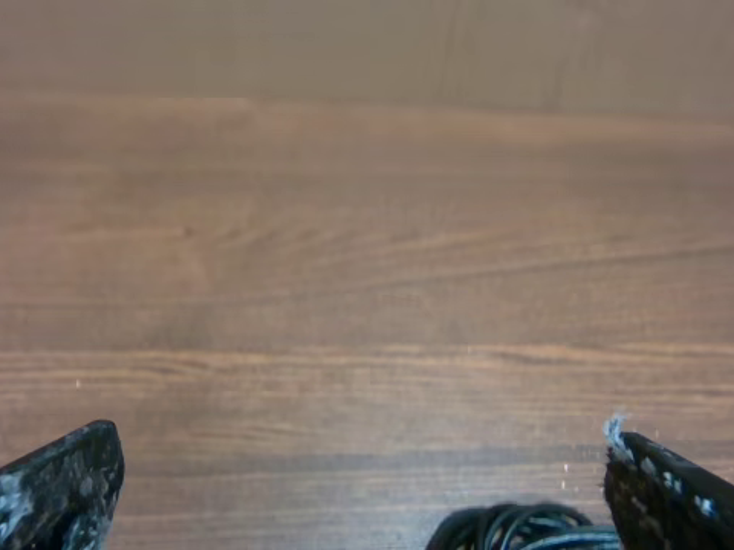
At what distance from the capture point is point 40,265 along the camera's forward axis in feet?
1.14

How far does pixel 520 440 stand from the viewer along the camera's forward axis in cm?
27.4

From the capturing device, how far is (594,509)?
0.814ft

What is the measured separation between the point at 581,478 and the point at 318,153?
362 mm

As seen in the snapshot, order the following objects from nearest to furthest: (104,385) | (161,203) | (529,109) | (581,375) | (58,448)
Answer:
(58,448) < (104,385) < (581,375) < (161,203) < (529,109)

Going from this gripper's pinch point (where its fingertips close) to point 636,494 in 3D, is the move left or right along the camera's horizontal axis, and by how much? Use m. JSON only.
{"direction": "right", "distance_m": 0.046}

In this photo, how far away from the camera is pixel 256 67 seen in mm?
559

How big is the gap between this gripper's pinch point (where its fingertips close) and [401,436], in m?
0.18

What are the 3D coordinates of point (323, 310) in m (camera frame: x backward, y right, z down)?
(-0.335, -0.029, 0.024)

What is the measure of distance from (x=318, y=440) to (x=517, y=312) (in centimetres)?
16.8

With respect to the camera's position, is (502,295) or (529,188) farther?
(529,188)

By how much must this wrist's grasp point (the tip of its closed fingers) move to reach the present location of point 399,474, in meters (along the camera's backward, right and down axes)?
(-0.159, 0.017, 0.068)

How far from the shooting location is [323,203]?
1.403ft

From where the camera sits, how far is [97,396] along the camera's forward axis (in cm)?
27.4

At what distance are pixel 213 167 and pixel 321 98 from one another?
0.626 feet

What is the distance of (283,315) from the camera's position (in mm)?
329

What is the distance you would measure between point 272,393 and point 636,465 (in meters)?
0.23

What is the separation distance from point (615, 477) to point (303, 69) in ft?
1.83

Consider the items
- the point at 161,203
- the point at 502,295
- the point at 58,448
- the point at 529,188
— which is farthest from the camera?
the point at 529,188

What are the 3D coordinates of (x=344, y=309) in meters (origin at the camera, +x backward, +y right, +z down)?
(-0.338, -0.015, 0.023)

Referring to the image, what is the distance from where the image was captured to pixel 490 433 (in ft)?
0.91

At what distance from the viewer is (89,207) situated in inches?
15.74

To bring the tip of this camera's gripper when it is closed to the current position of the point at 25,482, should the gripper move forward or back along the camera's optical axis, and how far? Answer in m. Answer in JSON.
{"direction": "back", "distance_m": 0.025}

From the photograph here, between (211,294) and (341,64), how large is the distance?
347 millimetres

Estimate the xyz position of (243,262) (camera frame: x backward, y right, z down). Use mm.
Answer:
(-364, -90, -9)

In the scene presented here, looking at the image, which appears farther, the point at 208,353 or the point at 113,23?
the point at 113,23

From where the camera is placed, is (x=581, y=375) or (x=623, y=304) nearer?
(x=581, y=375)
